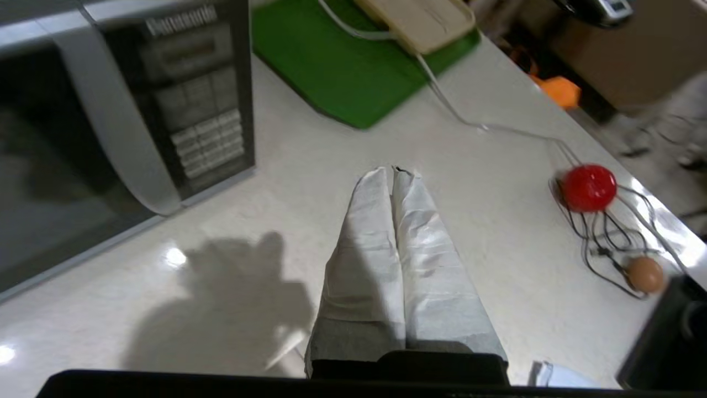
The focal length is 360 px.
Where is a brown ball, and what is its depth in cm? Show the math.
Position in the image: (643, 273)
Endpoints: (642, 255), (646, 294)
Size in the image = √((646 − 642)² + (294 − 255)²) = 39 px
Physical size ≈ 5.8 cm
Depth = focal length × physical size ÷ size in the image = 360 × 5.8 ÷ 39 = 53.5 cm
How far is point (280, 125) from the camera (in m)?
0.542
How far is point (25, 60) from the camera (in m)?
0.187
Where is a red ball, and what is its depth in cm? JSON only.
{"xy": [587, 187], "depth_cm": 53.6}
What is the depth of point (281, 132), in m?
0.537
